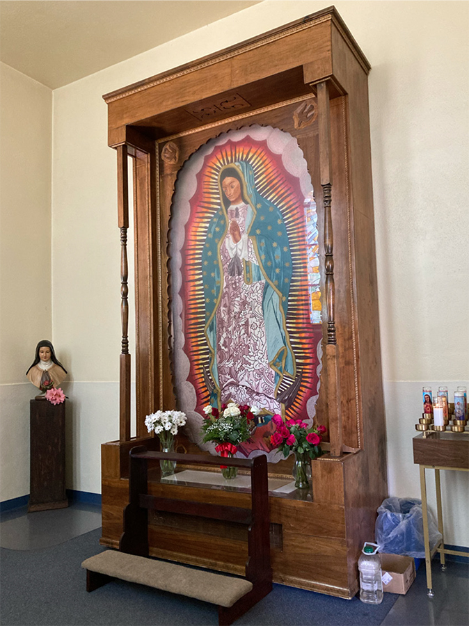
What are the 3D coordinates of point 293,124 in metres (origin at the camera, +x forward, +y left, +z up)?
(3.74, -0.42, 1.33)

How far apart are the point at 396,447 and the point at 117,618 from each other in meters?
1.96

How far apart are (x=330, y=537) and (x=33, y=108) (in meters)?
4.89

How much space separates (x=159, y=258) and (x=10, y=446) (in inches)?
90.5

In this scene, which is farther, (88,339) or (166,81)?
(88,339)

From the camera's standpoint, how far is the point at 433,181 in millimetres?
3477

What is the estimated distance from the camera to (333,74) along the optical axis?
123 inches

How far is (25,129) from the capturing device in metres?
5.32

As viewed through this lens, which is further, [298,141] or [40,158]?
[40,158]

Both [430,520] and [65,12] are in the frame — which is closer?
[430,520]

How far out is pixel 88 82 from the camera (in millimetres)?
5336

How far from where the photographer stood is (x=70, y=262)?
534cm

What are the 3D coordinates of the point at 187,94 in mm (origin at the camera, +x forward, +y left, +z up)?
(3674, 325, 1512)

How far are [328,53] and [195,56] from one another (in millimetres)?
1867

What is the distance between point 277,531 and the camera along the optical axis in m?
3.09

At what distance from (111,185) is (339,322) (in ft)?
9.28

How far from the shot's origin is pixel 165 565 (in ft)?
9.14

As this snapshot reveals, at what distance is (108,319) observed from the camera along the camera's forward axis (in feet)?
16.5

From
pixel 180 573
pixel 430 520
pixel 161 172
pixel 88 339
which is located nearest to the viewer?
pixel 180 573

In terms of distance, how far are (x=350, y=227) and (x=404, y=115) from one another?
37.1 inches

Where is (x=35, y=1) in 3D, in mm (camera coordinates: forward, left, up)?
(4281, 1605, 2513)

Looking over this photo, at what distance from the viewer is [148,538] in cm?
350

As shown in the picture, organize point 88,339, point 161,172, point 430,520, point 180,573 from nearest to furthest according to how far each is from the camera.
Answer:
point 180,573
point 430,520
point 161,172
point 88,339
